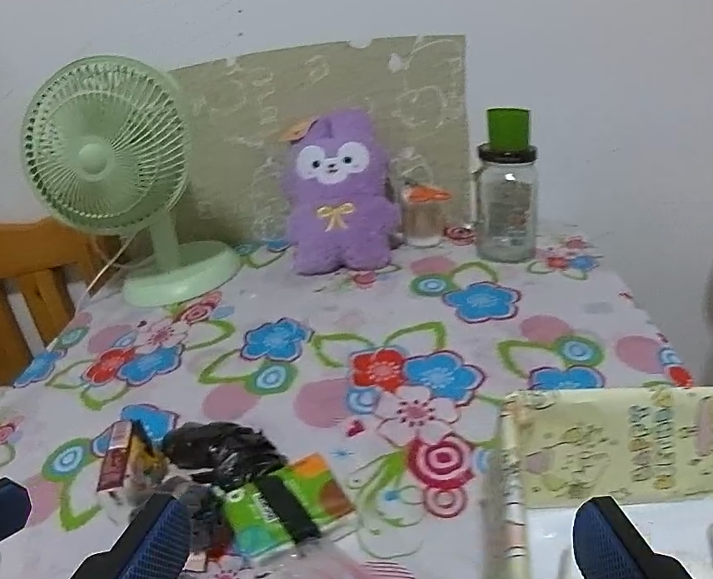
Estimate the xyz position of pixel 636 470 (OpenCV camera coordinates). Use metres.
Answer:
(0.160, 0.099, 0.248)

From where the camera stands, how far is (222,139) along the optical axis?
28.07 inches

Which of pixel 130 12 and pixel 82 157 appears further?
pixel 130 12

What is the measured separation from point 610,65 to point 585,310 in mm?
387

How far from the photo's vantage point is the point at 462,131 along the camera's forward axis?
0.688m

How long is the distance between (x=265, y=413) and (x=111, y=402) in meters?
0.166

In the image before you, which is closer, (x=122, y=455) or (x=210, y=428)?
(x=122, y=455)

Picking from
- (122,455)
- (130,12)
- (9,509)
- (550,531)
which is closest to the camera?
(9,509)

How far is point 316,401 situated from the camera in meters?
0.415

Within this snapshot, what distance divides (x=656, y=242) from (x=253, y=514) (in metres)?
0.739

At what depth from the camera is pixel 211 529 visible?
270mm

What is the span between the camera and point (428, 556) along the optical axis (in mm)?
271

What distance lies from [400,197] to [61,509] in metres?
0.534

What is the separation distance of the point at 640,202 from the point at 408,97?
38.6 centimetres

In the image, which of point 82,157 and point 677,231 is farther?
point 677,231

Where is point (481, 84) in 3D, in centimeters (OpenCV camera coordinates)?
(16.6, -28.7, 65.6)

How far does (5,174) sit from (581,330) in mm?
910

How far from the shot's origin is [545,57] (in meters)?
0.628

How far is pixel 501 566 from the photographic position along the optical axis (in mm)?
182

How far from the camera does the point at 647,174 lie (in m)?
0.684

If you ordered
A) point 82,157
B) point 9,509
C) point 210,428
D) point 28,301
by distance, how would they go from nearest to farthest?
point 9,509 → point 210,428 → point 82,157 → point 28,301

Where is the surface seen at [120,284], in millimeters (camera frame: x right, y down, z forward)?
(-350, -16, 707)

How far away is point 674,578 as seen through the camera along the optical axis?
68 mm
